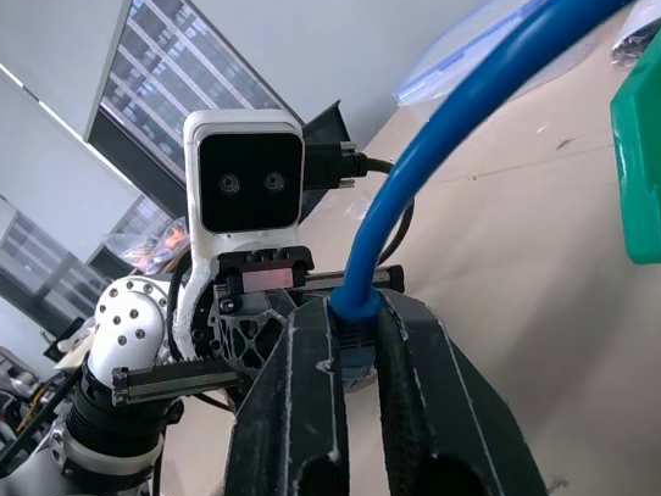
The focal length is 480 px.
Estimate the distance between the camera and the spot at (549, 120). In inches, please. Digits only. 14.5
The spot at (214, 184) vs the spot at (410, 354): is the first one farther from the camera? yes
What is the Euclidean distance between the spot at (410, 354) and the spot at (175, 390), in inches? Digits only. 4.6
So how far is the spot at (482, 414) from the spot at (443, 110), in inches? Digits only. 1.6
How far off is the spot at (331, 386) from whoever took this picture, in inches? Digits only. 2.6
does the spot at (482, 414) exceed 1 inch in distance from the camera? yes
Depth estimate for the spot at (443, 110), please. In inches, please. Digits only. 2.6
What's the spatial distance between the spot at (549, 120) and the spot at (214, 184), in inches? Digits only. 11.4
